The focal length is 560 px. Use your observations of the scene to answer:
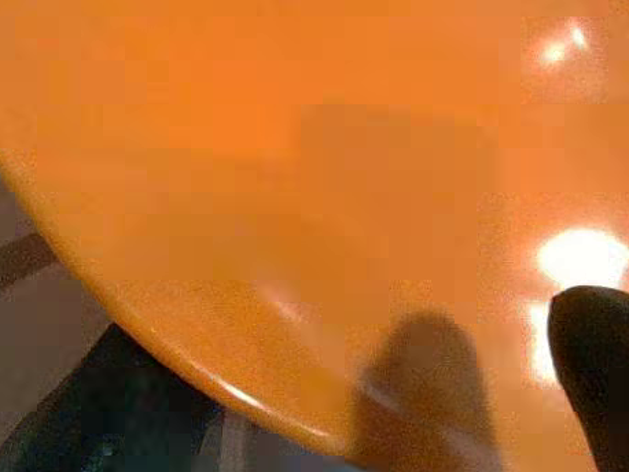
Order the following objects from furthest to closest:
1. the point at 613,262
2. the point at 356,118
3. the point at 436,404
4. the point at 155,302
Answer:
the point at 613,262, the point at 356,118, the point at 436,404, the point at 155,302

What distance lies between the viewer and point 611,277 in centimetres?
13.9

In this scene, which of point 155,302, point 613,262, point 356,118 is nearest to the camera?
point 155,302

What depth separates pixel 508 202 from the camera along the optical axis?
13.0cm

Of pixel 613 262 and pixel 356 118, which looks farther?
pixel 613 262

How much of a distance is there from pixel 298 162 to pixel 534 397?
6.4cm

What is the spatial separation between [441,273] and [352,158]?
2.9 cm

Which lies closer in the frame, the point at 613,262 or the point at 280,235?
the point at 280,235

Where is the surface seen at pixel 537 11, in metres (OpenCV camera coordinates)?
(0.066, -0.066, 0.164)

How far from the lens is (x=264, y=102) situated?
0.104 metres

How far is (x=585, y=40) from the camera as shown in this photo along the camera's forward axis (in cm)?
17.0

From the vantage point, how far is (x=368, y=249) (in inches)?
4.08

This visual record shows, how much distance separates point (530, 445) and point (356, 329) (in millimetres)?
39

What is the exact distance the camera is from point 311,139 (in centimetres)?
10.7

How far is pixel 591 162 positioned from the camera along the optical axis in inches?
5.95

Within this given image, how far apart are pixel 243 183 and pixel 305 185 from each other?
0.012 meters

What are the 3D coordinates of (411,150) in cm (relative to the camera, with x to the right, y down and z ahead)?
(2.1, -1.9, 12.1)

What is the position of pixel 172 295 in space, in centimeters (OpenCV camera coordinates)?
(-1.9, 0.8, 7.4)

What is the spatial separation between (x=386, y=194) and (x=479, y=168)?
0.102 ft

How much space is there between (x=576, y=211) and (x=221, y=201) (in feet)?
0.316

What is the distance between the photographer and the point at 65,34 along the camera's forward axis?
0.272ft

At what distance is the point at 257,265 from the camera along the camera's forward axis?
0.089 m

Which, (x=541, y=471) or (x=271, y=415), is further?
(x=541, y=471)
